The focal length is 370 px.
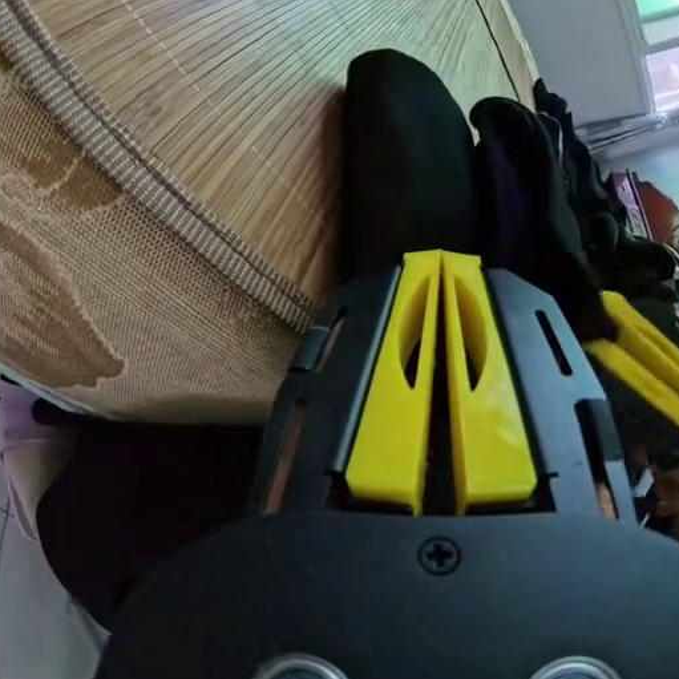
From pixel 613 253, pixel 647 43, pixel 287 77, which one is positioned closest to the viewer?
pixel 287 77

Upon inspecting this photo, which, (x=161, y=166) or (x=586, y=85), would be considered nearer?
(x=161, y=166)

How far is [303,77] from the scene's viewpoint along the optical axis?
339mm

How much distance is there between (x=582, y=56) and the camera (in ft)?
9.286

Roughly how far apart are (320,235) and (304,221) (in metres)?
0.022

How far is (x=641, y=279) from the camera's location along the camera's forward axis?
47.55 inches

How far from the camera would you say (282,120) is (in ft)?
1.041

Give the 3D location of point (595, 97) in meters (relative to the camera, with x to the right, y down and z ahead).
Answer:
(3.106, -2.998, 3.204)

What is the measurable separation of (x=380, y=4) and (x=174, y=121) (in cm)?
50.6

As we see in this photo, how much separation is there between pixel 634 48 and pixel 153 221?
5.209 m

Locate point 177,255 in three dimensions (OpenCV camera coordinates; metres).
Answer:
(-0.119, -0.055, 0.258)

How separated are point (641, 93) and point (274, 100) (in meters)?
5.327

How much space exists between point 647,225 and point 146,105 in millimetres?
4372

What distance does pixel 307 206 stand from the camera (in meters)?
0.337

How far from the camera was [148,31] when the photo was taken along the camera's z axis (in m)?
0.211

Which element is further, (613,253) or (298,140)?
(613,253)

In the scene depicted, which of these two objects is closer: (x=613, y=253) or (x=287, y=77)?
(x=287, y=77)

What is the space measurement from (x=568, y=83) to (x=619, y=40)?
0.876 metres

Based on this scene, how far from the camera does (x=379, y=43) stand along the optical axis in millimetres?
455

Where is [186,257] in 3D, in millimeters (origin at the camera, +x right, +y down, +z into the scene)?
(-113, -55, 262)

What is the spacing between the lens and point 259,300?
29.7cm

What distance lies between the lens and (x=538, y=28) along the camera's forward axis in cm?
276.0

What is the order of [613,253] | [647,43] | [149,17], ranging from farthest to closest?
1. [647,43]
2. [613,253]
3. [149,17]
